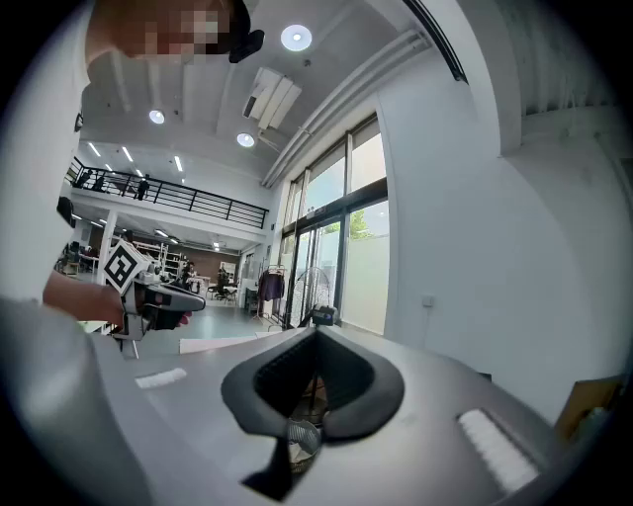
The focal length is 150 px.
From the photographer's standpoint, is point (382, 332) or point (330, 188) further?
point (330, 188)

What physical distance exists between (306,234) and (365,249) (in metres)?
1.72

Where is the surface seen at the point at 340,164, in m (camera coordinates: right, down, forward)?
(0.581, -1.925, 2.906)

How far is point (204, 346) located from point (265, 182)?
208.61 inches

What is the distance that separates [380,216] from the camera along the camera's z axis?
6.408 ft

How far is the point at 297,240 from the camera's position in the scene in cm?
366.5

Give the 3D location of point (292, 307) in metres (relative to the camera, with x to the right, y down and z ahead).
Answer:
(-0.491, 1.240, 3.295)

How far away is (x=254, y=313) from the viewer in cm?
401.4

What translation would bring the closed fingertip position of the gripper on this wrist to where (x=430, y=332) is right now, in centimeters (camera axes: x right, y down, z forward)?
(94.8, 58.0, 83.1)

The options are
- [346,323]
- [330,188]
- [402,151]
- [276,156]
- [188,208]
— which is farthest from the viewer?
[276,156]

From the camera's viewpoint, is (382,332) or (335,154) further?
(335,154)

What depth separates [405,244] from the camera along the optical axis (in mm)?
1278

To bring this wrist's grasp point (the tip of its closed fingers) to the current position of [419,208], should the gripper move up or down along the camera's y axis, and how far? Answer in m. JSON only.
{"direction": "up", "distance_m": 0.486}

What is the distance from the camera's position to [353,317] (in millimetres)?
1969

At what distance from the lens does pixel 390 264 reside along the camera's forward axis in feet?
4.47

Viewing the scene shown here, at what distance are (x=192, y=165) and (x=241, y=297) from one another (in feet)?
15.85

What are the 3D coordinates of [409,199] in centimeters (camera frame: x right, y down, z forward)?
(96.1, -54.8, 129.2)

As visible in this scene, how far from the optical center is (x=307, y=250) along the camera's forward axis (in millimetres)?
3264

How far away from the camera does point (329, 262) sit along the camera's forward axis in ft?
8.56

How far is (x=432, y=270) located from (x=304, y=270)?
2507 mm

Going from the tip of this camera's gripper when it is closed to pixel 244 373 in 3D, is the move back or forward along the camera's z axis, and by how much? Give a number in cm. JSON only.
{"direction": "back", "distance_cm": 5.7}

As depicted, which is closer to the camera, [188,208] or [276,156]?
[188,208]

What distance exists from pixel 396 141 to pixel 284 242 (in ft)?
11.90

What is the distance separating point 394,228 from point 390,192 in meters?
0.44

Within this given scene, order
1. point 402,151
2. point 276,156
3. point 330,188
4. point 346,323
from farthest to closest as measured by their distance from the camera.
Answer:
point 276,156 > point 330,188 > point 346,323 > point 402,151

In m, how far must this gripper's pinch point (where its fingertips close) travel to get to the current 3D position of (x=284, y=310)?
3.83

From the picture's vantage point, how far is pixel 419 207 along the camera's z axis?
120.3 centimetres
